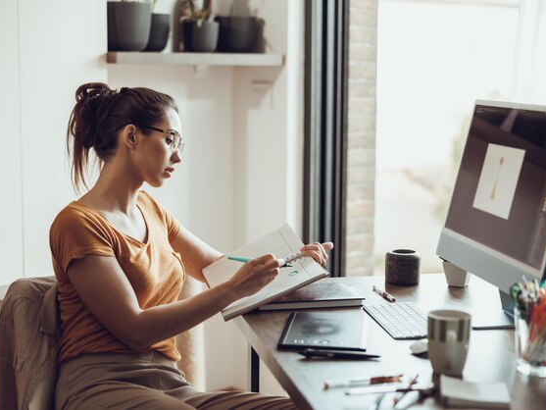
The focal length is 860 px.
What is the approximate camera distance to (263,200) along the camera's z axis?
3080 millimetres

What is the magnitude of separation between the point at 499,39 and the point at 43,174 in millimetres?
1506

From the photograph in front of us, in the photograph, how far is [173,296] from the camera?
1.96m

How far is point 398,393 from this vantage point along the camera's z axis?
135cm

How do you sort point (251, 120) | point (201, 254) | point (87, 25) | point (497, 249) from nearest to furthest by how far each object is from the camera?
point (497, 249)
point (201, 254)
point (87, 25)
point (251, 120)

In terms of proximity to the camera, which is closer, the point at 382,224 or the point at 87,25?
the point at 87,25

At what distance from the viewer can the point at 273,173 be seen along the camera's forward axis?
2.99 metres

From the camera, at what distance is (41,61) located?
8.36 feet

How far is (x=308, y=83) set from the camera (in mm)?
2886

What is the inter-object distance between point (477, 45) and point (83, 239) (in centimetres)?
176

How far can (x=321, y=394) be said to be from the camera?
134cm

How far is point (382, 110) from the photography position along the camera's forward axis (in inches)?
129

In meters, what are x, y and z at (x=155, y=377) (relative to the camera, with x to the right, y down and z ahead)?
(-0.24, 0.36, 1.78)

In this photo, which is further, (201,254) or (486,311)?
(201,254)

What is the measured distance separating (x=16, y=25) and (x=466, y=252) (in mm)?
1464

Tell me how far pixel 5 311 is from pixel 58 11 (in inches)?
44.0

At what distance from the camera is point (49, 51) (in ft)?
8.40

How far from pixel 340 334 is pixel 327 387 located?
0.83ft

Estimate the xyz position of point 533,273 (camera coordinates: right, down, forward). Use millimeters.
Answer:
(484, 126, 1595)

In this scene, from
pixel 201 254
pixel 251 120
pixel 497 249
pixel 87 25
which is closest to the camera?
pixel 497 249

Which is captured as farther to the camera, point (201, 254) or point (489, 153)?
point (201, 254)

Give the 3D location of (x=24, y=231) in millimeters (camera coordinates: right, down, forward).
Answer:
(-750, 82, 2585)

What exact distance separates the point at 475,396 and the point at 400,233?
242 centimetres
